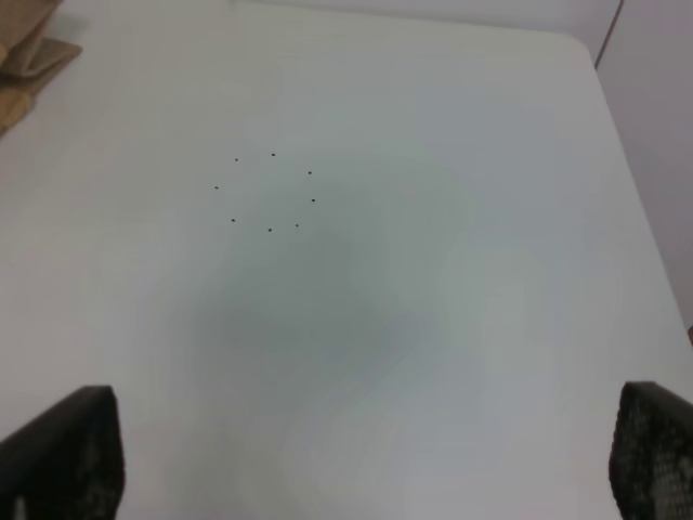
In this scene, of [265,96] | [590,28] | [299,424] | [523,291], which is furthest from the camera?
[590,28]

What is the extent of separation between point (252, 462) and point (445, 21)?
53.4 centimetres

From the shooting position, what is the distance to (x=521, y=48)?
2.260 feet

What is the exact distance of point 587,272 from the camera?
0.50m

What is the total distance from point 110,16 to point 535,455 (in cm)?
56.4

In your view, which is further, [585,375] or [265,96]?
[265,96]

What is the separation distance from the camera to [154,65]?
0.61 meters

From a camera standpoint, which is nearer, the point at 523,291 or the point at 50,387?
the point at 50,387

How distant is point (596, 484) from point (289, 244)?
0.841 ft

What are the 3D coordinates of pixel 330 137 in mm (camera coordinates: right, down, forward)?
(-16, -107, 572)

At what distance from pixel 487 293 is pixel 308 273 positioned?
0.13 meters

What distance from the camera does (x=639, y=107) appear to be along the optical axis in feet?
2.34

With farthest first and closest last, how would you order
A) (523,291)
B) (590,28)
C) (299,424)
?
1. (590,28)
2. (523,291)
3. (299,424)

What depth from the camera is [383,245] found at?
0.50 metres

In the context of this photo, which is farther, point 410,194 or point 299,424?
point 410,194

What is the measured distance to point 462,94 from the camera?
62.8cm

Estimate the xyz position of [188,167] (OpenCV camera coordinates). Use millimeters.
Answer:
(-129, -75, 532)

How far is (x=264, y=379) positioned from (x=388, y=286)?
0.373 feet

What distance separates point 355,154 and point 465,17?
0.27 m

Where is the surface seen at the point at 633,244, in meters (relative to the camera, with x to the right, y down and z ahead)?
(0.222, -0.013, 0.519)

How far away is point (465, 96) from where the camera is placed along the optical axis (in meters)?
0.63

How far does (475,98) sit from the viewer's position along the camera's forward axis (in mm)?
626

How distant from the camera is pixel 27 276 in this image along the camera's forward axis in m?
0.45
